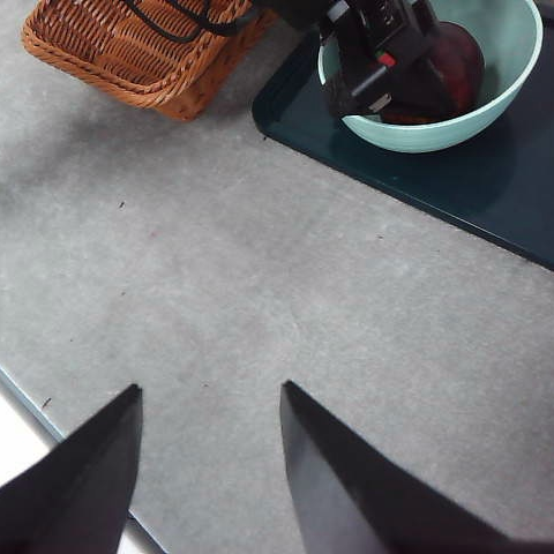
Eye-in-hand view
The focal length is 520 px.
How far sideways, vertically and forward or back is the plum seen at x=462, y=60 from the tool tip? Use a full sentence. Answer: Shift 14.0 cm to the right, 7.8 cm up and 21.0 cm forward.
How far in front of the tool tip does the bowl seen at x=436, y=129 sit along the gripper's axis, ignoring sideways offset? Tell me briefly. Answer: Around 18.8 cm to go.
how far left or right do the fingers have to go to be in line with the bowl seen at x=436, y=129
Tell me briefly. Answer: 12.3 cm to the right, roughly.
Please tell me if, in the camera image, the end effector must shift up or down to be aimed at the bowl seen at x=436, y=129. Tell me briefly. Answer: Go up to aim at the bowl seen at x=436, y=129.
